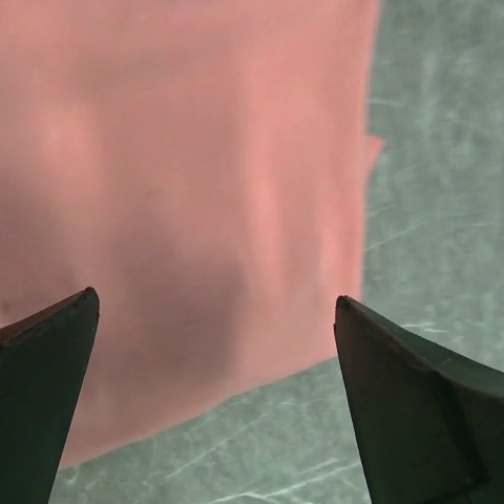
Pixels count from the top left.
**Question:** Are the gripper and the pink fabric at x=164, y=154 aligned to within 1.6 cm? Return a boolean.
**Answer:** False

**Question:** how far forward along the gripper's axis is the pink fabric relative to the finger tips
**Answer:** 7.2 cm.

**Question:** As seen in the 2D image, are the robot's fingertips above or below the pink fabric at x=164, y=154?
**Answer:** Below.

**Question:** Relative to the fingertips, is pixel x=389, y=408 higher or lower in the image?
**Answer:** Lower.

